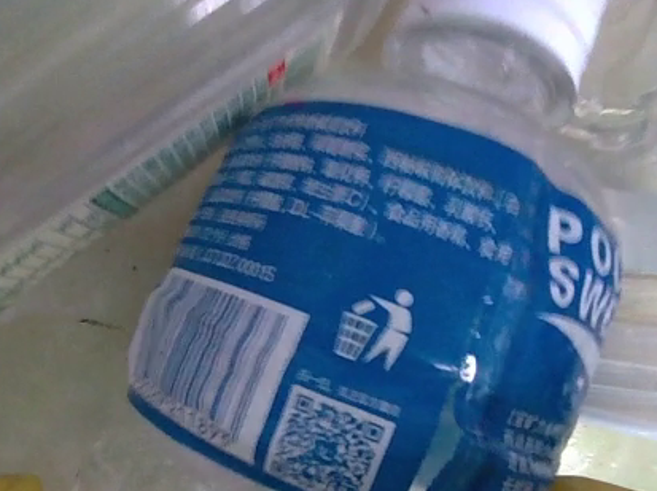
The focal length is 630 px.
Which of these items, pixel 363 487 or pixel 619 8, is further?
pixel 619 8

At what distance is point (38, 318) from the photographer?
118mm

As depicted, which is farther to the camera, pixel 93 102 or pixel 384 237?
pixel 93 102

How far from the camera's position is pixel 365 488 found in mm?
71

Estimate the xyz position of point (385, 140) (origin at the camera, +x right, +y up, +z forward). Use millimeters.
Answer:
(7, 13, 81)

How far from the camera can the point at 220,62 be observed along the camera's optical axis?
0.131 m

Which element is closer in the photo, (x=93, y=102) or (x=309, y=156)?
(x=309, y=156)

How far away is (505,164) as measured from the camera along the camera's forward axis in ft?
0.261

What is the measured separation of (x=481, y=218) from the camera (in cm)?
7.7

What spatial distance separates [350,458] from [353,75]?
53 millimetres

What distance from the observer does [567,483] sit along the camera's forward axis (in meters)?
0.089

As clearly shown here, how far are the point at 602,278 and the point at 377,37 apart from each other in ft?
0.258

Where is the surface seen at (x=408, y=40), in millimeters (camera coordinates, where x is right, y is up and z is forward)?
(12, 31, 98)

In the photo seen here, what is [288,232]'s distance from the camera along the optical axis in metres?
0.079

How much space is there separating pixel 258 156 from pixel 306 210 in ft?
0.045

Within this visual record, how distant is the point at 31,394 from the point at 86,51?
6.9cm

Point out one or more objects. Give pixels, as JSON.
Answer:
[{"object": "clear blue-labelled bottle", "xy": [361, 356]}]

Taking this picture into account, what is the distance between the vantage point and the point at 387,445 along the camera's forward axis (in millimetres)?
70
